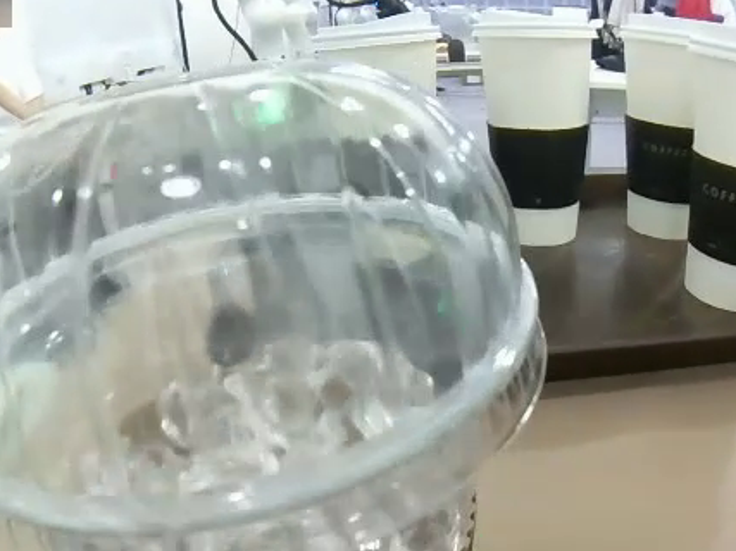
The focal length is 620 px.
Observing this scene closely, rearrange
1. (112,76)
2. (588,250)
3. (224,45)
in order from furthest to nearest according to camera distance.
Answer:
(224,45), (112,76), (588,250)

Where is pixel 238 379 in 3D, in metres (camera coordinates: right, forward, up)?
(-0.016, 0.078, -0.013)

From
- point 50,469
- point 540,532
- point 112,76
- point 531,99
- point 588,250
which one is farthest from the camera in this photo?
point 112,76

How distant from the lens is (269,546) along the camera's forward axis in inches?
2.83

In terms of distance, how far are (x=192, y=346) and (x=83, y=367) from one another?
0.050ft

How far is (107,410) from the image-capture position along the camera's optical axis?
75 mm

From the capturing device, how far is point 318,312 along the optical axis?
0.268 feet

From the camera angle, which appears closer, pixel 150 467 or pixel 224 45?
pixel 150 467

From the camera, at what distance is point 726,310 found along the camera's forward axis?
1.155 ft

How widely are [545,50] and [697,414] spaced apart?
252 millimetres

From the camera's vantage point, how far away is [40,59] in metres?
1.755

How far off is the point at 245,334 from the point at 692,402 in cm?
27.7

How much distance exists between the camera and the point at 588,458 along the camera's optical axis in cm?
25.5

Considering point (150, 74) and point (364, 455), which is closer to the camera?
point (364, 455)

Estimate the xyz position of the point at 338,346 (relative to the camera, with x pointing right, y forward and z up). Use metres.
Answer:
(-0.004, 0.081, -0.009)

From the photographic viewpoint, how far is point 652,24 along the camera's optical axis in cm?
40.0

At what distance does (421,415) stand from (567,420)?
226 millimetres

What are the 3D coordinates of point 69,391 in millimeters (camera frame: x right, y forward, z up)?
(-39, 75, -15)

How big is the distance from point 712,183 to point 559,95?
0.411 ft

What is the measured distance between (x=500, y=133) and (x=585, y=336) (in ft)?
0.547

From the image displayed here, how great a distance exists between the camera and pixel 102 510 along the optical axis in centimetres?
6.9

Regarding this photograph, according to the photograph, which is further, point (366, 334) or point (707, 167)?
point (707, 167)

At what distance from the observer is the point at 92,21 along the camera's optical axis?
1.870 meters
